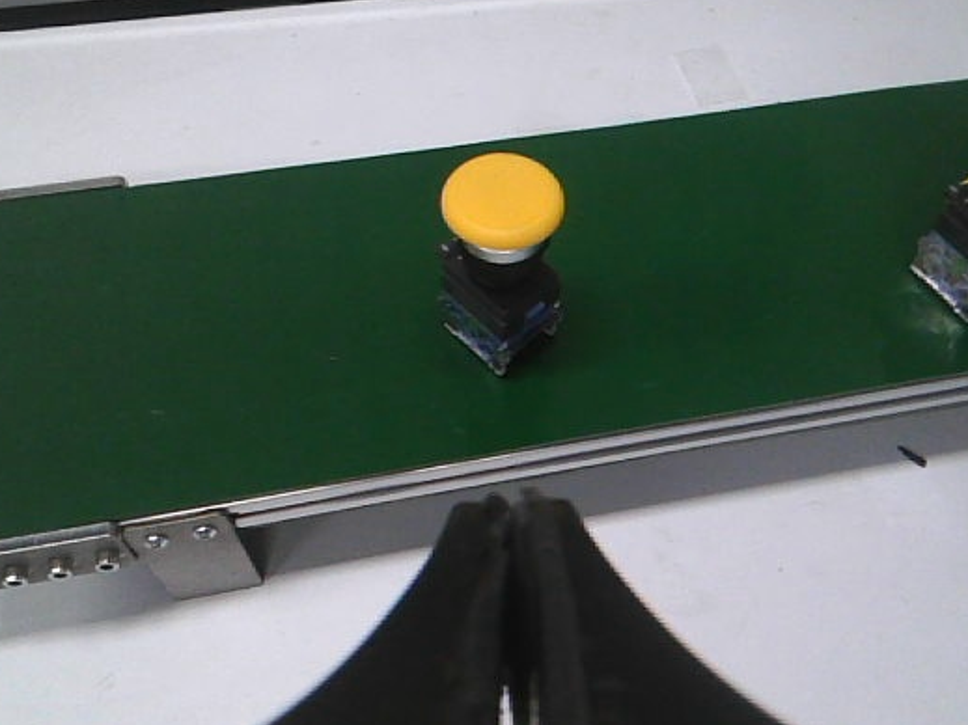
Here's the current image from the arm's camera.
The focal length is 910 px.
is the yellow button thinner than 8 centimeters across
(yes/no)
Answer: Yes
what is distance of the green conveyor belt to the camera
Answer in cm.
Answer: Depth: 33.6 centimeters.
